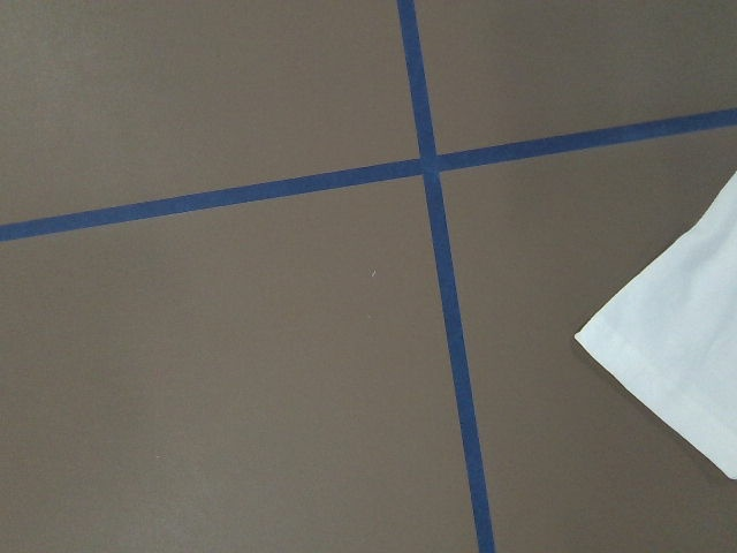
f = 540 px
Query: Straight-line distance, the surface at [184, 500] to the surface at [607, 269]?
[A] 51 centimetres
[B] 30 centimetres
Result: B
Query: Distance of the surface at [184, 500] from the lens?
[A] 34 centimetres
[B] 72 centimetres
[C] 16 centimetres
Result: A
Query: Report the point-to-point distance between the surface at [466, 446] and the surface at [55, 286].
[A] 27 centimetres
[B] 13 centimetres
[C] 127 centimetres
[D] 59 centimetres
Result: A
